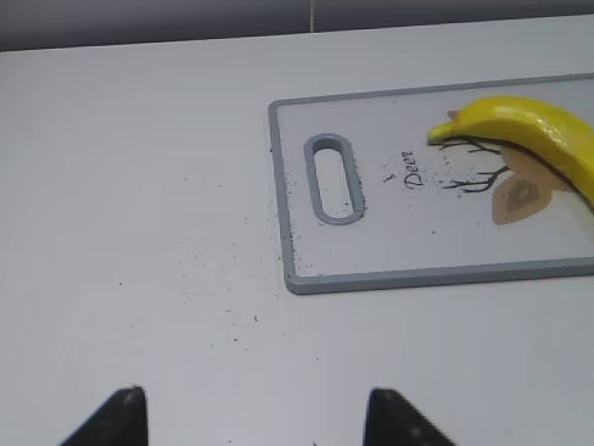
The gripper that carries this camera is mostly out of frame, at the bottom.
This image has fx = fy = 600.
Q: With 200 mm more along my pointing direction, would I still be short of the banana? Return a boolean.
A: true
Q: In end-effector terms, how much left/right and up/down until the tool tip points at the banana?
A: Move 241 mm right and 3 mm up.
